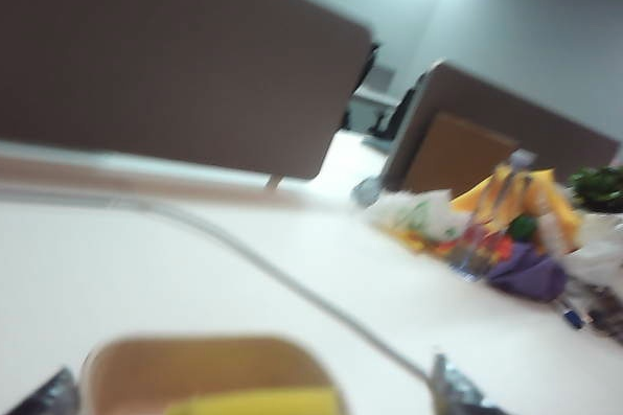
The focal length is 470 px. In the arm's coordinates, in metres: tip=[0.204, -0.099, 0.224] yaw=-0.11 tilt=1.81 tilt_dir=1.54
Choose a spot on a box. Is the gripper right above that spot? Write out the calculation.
Box: at (133, 368)
Going straight down, the gripper lands: below the image
Offset right in the image ≈ -0.055 m
Offset up in the image ≈ 0.204 m
Image right, in the arm's axes = (cos(yaw), sin(yaw)) = (cos(-0.11), sin(-0.11)) = (0.994, -0.110)
Image up, in the arm's axes = (-sin(yaw), cos(yaw)) = (0.110, 0.994)
Move = offset right × image right + offset up × image up = -0.055 × (0.994, -0.110) + 0.204 × (0.110, 0.994) = (-0.032, 0.209) m
Goal = tip + move = (0.204, -0.099) + (-0.032, 0.209) = (0.172, 0.110) m
Distance to move = √((-0.032)² + 0.209²) = 0.211 m
Lined up (within 0.02 m)? 0.211 ≥ 0.02, so no
